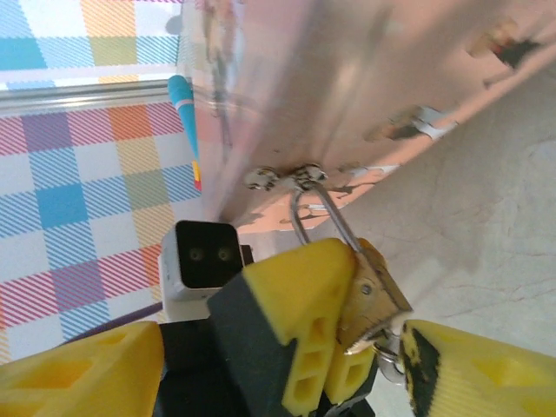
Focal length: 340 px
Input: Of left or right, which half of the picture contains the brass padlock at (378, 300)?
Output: right
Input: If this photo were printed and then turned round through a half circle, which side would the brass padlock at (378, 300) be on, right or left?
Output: left
